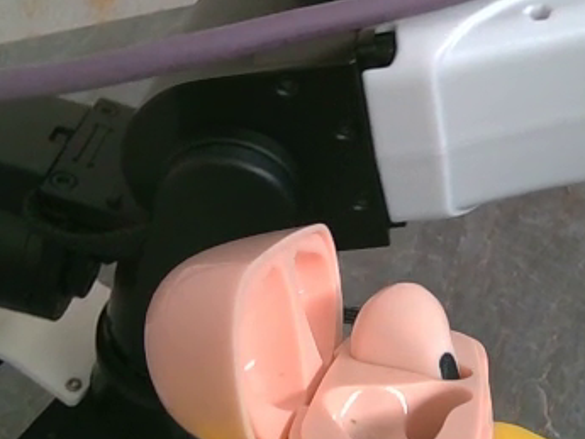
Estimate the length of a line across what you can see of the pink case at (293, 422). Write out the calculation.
Physical size ≈ 3.2 cm
Edges: (180, 422), (490, 422)
Size in pixels = 490 - 180 = 310 px
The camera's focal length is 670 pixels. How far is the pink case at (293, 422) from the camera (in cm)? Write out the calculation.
Depth = focal length · physical size / size in pixels = 670 · 3.2 / 310 = 6.9 cm
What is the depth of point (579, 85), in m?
0.158
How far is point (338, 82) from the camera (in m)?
0.150
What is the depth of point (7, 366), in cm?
37.7
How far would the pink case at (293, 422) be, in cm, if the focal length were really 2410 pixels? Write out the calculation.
Depth = focal length · physical size / size in pixels = 2410 · 3.2 / 310 = 24.9 cm
